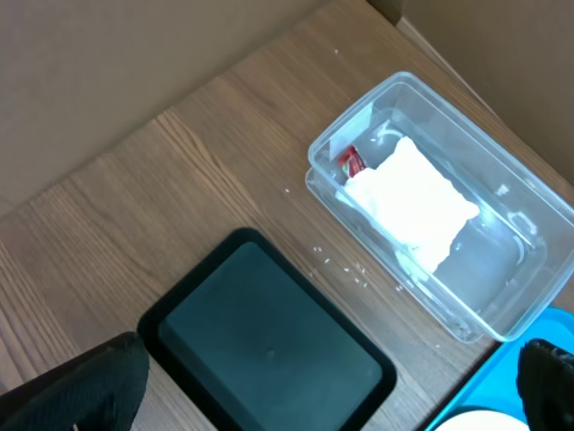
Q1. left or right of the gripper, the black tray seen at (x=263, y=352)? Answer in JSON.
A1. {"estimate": "left"}

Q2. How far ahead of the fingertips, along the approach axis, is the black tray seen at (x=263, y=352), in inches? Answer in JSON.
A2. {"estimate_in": 11.3}

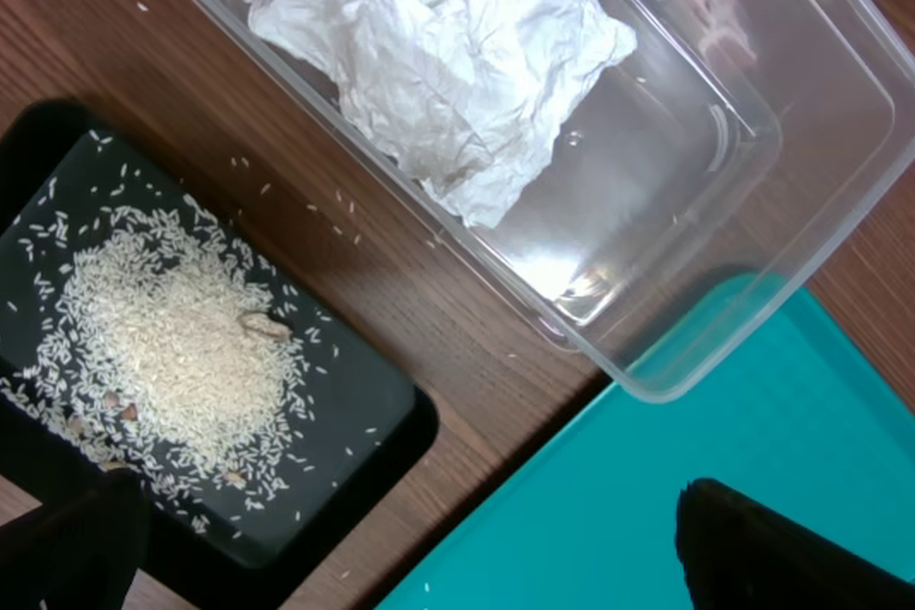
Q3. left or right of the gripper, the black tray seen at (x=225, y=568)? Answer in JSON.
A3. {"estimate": "left"}

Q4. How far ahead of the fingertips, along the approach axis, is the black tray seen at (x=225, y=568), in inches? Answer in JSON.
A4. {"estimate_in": 7.0}

